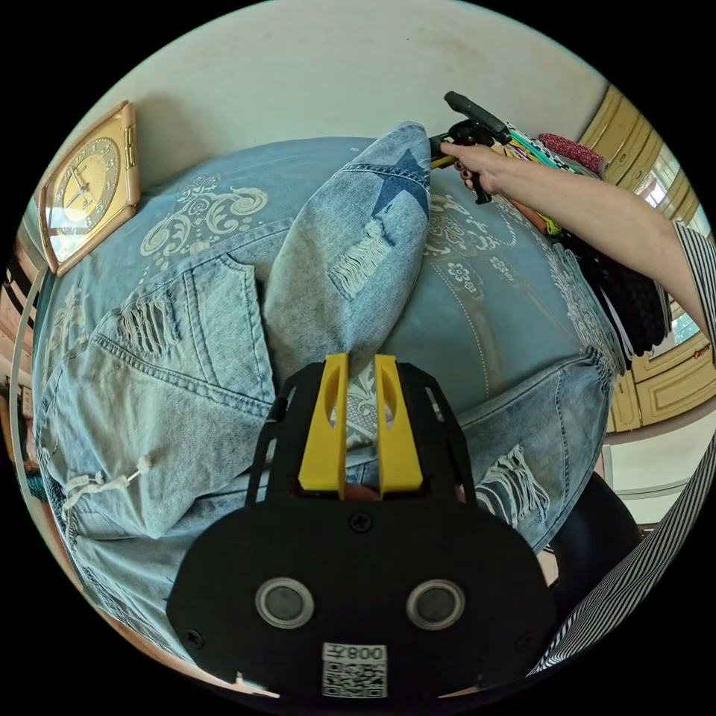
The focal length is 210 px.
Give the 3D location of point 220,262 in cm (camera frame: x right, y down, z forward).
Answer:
(-18.7, -13.6, 22.2)

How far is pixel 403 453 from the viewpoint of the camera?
71 millimetres

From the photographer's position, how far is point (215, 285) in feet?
0.689

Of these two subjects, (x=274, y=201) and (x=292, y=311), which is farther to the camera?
(x=274, y=201)

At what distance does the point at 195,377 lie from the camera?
0.570 ft

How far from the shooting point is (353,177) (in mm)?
224

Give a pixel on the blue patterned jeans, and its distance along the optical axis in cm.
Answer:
[179, 373], 17.4 cm

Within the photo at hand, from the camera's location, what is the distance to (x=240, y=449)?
0.516ft

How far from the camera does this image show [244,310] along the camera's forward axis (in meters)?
0.200

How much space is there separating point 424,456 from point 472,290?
29.5 centimetres

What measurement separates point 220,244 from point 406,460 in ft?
1.168

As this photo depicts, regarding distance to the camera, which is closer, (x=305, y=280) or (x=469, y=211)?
(x=305, y=280)

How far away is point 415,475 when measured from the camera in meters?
0.064

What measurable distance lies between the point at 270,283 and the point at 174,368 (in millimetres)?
146

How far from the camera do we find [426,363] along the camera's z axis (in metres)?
0.226

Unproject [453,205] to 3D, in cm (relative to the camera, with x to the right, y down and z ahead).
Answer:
(21.7, -37.2, 37.8)

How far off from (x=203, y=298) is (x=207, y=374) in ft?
0.323

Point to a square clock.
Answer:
(82, 186)

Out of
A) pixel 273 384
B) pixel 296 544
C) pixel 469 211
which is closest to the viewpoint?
pixel 296 544
